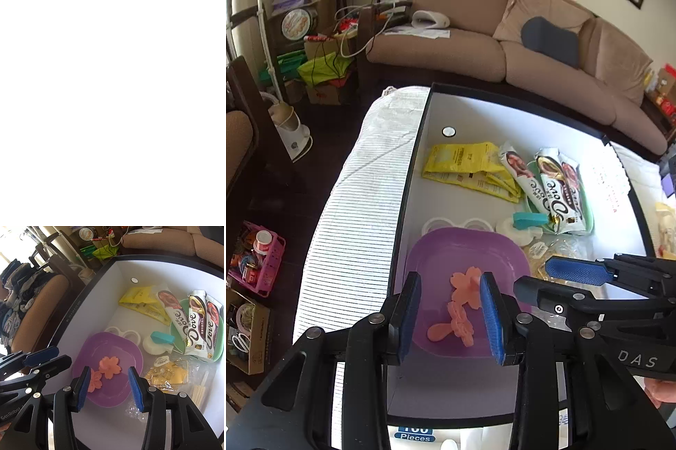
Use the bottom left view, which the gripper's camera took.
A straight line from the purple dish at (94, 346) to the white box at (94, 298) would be 9.7 cm long.
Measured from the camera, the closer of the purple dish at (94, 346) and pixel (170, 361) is pixel (170, 361).
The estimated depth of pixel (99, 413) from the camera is 18.1 cm.
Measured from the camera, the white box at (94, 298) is 19.9 cm away.
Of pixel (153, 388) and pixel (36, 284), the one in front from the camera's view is pixel (153, 388).
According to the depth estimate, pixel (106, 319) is 25.5 cm from the camera.
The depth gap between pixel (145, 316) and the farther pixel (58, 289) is 39.1 cm.
